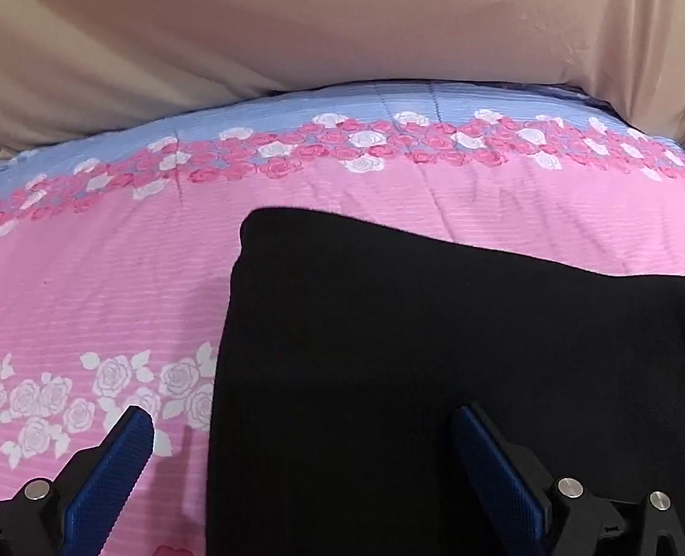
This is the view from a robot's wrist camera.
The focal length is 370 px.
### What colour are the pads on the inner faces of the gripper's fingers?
Dark blue

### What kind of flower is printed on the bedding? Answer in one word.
Roses

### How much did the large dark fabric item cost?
I can't tell its price from the photo.

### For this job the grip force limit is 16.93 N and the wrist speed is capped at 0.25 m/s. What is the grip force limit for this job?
16.93 N

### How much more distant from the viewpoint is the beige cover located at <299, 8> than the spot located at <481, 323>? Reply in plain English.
Relative to the spot located at <481, 323>, the beige cover located at <299, 8> is further back by 17.8 cm.

